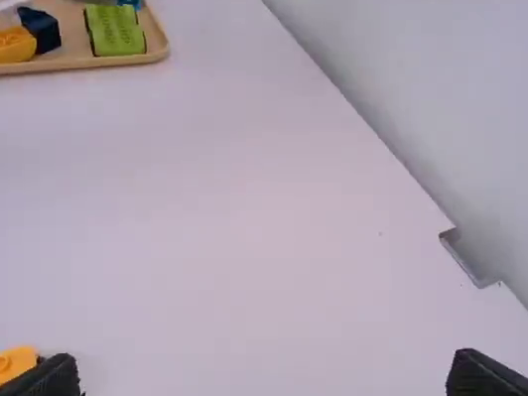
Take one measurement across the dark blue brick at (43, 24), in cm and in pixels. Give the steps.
True size ≈ 3.3 cm
Edges: (29, 31), (56, 19)
Size in pixels = √((56 − 29)² + (31 − 19)²) = 30 px
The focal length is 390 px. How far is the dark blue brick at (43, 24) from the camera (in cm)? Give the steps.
Distance = focal length × true size / size in pixels = 390 × 3.3 / 30 = 42.9 cm
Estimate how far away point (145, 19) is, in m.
0.520
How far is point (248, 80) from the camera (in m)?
0.488
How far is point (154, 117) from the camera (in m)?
0.415
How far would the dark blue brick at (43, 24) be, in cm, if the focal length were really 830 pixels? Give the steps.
Distance = focal length × true size / size in pixels = 830 × 3.3 / 30 = 91.3 cm
